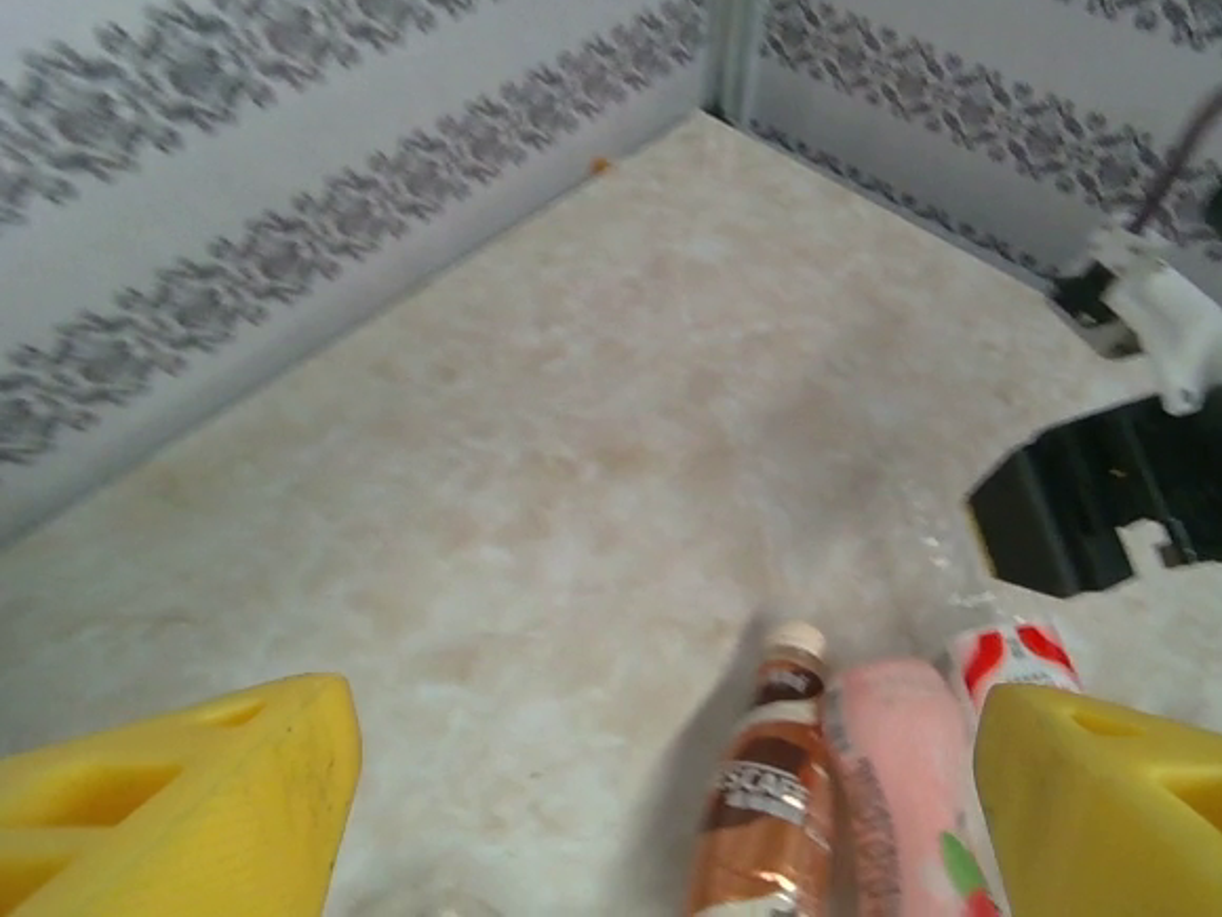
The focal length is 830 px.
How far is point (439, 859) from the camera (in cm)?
39.4
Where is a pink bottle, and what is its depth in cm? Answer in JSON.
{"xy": [896, 728], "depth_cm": 36.9}
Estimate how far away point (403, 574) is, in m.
0.483
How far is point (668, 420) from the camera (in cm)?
55.6
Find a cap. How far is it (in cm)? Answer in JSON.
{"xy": [793, 633], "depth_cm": 43.4}
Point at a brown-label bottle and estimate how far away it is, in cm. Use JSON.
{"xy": [765, 844], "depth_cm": 34.6}
